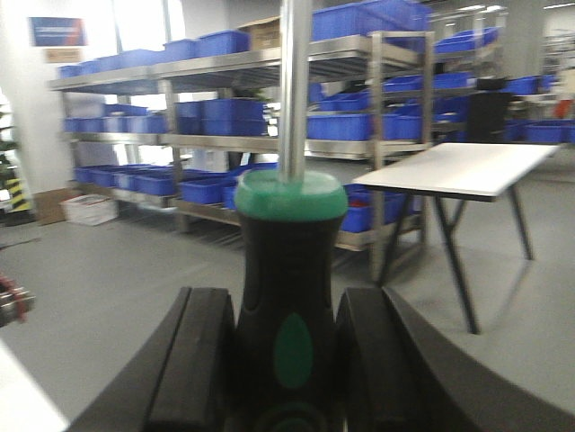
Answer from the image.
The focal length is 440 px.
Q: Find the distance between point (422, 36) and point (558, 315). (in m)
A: 1.658 m
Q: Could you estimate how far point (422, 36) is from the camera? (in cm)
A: 262.2 cm
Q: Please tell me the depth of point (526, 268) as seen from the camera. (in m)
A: 2.617 m
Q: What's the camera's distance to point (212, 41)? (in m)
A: 2.784 m
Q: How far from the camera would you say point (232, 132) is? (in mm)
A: 3465 mm
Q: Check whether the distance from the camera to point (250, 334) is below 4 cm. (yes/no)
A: no
